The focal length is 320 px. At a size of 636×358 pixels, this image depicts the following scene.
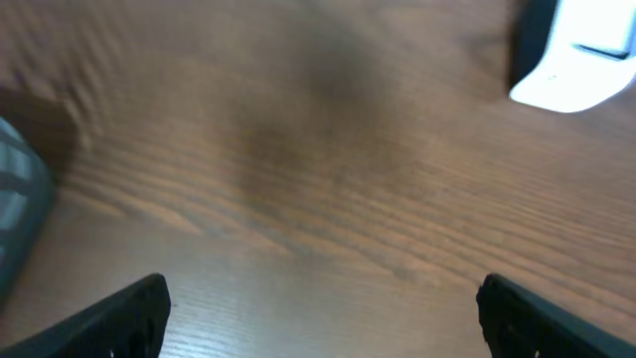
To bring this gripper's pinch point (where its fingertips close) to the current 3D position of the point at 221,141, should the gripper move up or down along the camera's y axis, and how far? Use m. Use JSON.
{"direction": "up", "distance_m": 0.065}

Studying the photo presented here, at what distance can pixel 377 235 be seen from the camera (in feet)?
0.919

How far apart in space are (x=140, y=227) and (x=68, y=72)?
0.139 metres

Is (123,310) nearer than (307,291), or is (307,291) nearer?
(123,310)

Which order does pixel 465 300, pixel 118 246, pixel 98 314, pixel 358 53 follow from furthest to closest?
pixel 358 53 → pixel 465 300 → pixel 118 246 → pixel 98 314

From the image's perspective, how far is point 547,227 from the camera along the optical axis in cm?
31.5

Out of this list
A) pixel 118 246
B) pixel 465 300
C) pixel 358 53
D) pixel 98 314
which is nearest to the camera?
pixel 98 314

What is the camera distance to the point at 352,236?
0.276 m

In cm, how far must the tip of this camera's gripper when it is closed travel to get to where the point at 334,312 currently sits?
18.2

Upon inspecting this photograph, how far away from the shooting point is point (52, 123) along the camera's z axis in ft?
0.810

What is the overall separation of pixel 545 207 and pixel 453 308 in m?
0.142

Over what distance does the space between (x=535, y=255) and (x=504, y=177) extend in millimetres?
79

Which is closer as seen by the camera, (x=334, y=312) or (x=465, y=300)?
(x=334, y=312)

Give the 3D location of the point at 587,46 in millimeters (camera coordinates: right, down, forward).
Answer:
(240, -120, 287)

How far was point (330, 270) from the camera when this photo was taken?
0.267 m

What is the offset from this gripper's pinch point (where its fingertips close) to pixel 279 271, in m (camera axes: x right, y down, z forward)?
(-0.032, 0.040, 0.164)

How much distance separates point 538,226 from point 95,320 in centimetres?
35.8

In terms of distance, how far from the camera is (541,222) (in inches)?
12.38

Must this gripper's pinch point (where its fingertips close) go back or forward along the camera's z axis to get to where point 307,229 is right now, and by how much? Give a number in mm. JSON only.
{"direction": "forward", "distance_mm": 175}

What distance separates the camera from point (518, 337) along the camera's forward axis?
0.241ft

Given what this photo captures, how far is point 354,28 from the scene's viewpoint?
0.316 m

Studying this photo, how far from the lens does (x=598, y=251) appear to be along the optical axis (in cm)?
32.1

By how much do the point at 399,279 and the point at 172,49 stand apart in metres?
0.279

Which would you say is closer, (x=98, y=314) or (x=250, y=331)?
(x=98, y=314)

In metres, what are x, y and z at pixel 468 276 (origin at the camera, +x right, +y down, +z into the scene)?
(0.133, 0.088, 0.289)

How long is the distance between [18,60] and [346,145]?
0.271 metres

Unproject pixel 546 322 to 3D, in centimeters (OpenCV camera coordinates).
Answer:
(4.7, 3.0, 6.7)
